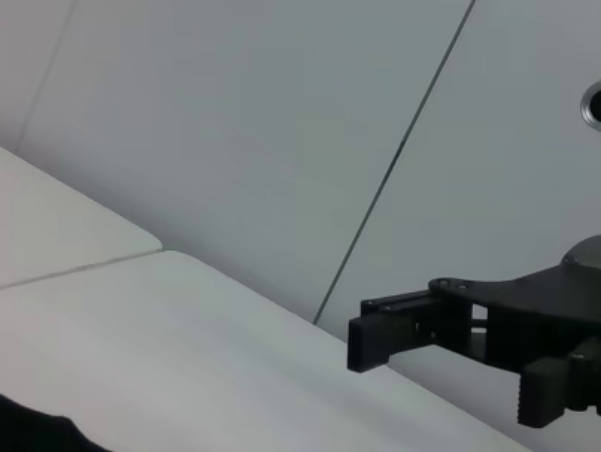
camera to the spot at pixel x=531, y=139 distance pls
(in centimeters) 84.1 centimeters
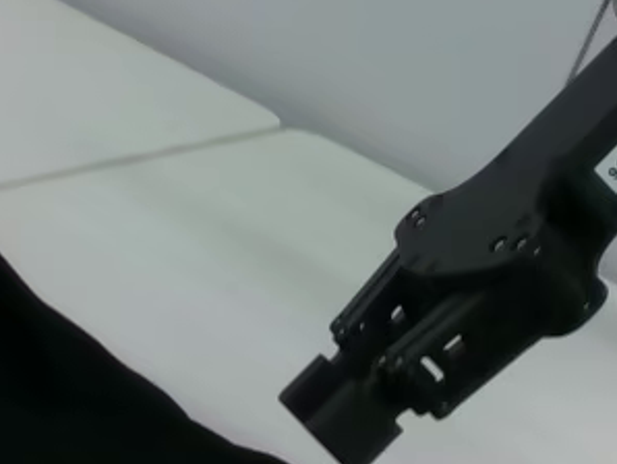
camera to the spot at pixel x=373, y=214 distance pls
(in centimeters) 78.7 centimeters
